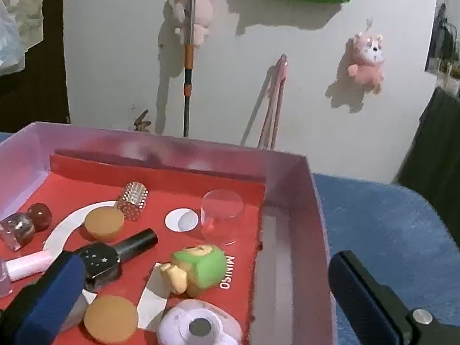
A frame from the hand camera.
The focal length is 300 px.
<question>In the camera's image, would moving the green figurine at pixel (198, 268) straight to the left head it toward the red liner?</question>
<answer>Yes</answer>
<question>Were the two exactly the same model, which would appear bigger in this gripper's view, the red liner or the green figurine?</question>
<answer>The green figurine</answer>
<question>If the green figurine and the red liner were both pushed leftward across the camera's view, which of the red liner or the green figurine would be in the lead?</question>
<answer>The red liner</answer>
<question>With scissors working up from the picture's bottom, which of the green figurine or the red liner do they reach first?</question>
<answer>The green figurine</answer>
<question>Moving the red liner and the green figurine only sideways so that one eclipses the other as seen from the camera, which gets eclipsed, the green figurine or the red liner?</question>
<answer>The red liner</answer>
